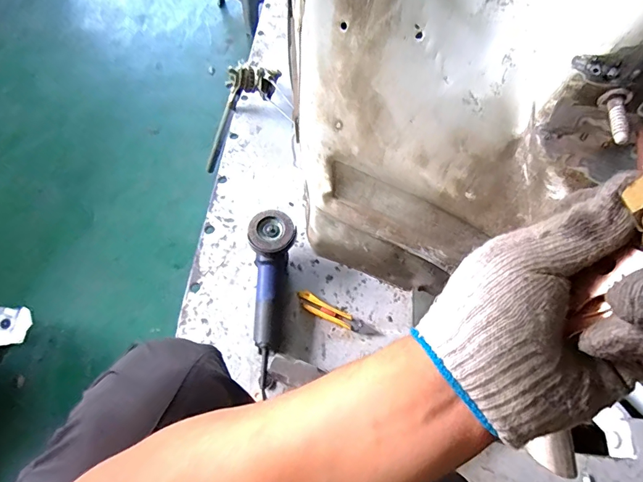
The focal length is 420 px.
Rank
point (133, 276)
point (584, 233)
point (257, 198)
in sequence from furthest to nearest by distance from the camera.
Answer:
1. point (133, 276)
2. point (257, 198)
3. point (584, 233)

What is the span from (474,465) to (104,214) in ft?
5.026

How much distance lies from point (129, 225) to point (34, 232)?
0.362 meters

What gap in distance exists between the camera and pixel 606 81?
0.595ft

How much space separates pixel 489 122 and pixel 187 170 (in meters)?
1.673

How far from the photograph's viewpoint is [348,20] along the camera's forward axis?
0.253 metres

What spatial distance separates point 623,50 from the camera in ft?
0.558

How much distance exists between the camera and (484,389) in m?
0.199

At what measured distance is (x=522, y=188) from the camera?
0.887ft

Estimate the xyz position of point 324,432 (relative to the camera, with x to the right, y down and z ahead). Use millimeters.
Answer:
(2, 101, 221)

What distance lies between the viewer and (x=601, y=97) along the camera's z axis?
0.612 feet

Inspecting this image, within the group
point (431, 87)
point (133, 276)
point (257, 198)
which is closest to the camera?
point (431, 87)

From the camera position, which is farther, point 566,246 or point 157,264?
point 157,264

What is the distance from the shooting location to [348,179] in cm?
35.2

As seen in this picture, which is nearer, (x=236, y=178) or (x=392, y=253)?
(x=392, y=253)

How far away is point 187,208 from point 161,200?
0.388ft

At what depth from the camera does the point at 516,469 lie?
758 millimetres

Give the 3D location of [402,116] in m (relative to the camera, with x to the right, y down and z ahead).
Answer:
(0.053, -0.081, 0.274)

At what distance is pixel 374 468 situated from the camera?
0.696 feet

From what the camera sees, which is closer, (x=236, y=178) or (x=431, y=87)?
(x=431, y=87)

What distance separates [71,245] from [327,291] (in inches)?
45.19

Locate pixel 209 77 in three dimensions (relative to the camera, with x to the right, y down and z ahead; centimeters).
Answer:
(-53.0, -77.3, 198.0)
